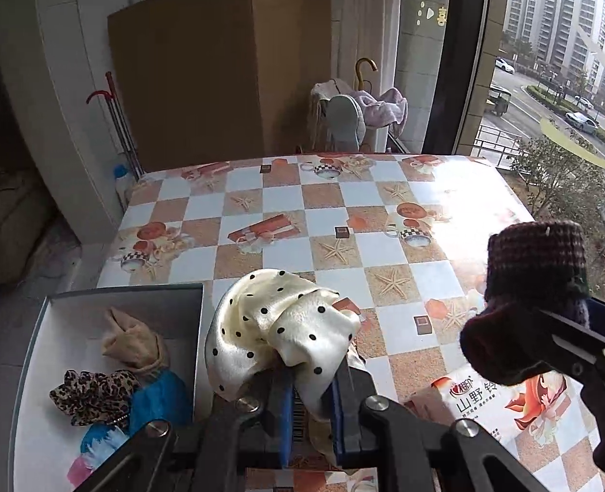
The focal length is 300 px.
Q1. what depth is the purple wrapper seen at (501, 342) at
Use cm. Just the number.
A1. no purple wrapper in view

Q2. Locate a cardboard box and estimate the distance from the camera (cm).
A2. (221, 69), 87.7 centimeters

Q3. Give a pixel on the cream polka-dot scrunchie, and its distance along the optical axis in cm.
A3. (269, 329), 9.7 centimeters

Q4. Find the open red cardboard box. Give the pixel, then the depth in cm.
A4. not visible

